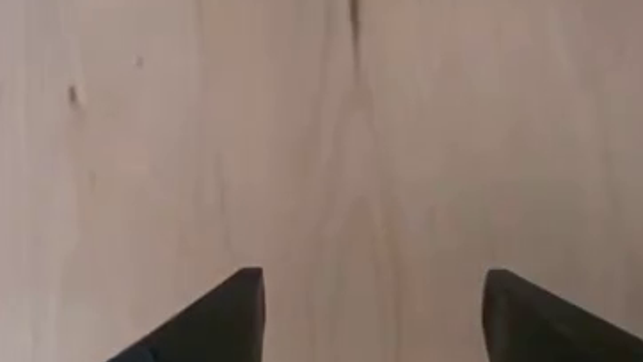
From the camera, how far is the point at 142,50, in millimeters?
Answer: About 164 mm
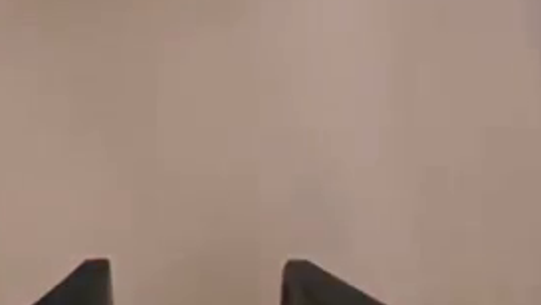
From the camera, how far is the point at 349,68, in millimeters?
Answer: About 211 mm
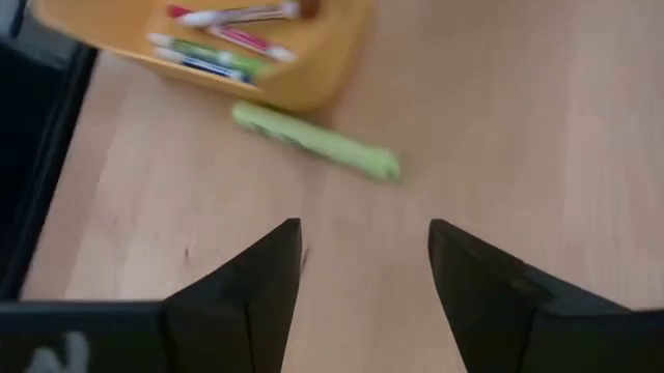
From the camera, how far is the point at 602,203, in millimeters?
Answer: About 184 mm
